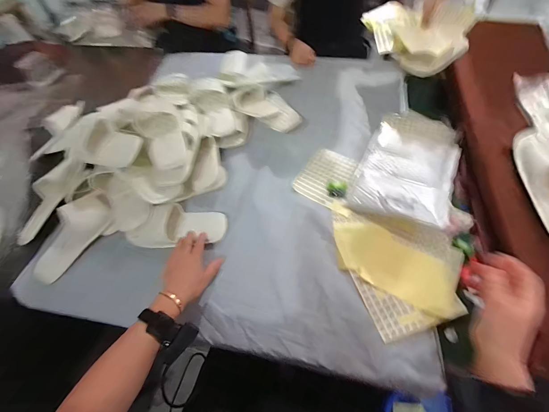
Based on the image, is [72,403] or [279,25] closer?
[72,403]

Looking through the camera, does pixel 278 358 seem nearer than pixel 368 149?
Yes

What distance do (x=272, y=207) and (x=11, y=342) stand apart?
630 mm

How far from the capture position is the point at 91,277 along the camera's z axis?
25.56 inches

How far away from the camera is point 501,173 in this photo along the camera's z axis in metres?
0.565

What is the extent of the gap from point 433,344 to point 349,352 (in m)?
0.149

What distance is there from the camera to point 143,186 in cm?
64.3

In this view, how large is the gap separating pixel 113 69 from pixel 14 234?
98.6 centimetres

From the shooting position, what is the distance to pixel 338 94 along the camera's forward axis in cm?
86.6

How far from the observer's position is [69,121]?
33.13 inches

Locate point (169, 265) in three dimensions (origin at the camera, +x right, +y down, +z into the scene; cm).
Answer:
(-20.9, 11.8, 54.2)

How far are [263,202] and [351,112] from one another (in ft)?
1.324

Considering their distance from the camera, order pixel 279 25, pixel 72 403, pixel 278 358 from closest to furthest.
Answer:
pixel 72 403 → pixel 278 358 → pixel 279 25

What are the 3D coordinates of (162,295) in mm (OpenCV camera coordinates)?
(-200, 159, 483)

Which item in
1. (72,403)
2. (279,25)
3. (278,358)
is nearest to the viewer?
(72,403)

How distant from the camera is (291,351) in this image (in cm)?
49.8

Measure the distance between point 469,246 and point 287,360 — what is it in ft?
1.434

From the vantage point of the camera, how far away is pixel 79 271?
0.628 metres

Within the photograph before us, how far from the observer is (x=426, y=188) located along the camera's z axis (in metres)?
0.633

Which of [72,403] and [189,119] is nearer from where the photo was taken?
[72,403]

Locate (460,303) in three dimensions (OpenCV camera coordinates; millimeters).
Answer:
(344, 179, 501)

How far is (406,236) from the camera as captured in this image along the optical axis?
0.586m

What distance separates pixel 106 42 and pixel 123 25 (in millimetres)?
124
